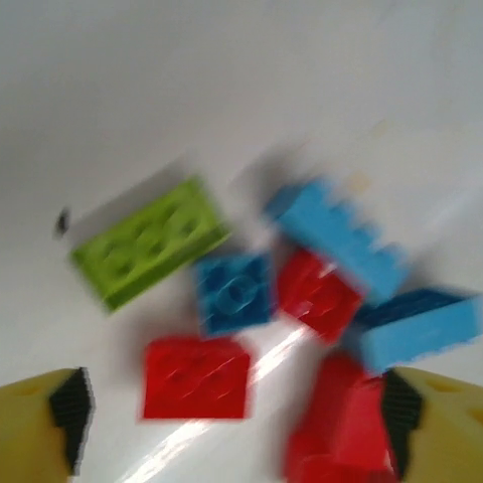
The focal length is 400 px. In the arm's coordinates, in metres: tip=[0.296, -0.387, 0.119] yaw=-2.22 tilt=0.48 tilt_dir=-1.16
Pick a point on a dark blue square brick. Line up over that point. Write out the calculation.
Dark blue square brick: at (235, 292)
Spot straight below the gripper: (183, 308)
Gap right in the picture ≈ 0.021 m
Gap up in the picture ≈ 0.009 m
Picture right, in the arm's axes = (cos(yaw), sin(yaw)) = (cos(-2.22), sin(-2.22)) = (-0.605, -0.797)
Picture up, in the arm's axes = (-sin(yaw), cos(yaw)) = (0.797, -0.605)
Move = gap right · picture right + gap up · picture up = 0.021 · (-0.605, -0.797) + 0.009 · (0.797, -0.605) = (-0.006, -0.022) m
Goal = tip + move = (0.296, -0.387) + (-0.006, -0.022) = (0.290, -0.409) m
Distance to move = √((-0.006)² + (-0.022)²) = 0.023 m
Lined up to begin with (within 0.02 m)? 0.023 ≥ 0.02, so no
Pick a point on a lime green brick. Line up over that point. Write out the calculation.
Lime green brick: at (151, 247)
Spot straight below the gripper: (183, 308)
Gap right in the picture ≈ -0.015 m
Gap up in the picture ≈ 0.030 m
Picture right, in the arm's axes = (cos(yaw), sin(yaw)) = (cos(-2.22), sin(-2.22)) = (-0.605, -0.797)
Picture up, in the arm's axes = (-sin(yaw), cos(yaw)) = (0.797, -0.605)
Move = gap right · picture right + gap up · picture up = -0.015 · (-0.605, -0.797) + 0.030 · (0.797, -0.605) = (0.033, -0.006) m
Goal = tip + move = (0.296, -0.387) + (0.033, -0.006) = (0.329, -0.393) m
Distance to move = √(0.033² + (-0.006)²) = 0.034 m
Lined up to begin with (within 0.02 m)? 0.034 ≥ 0.02, so no
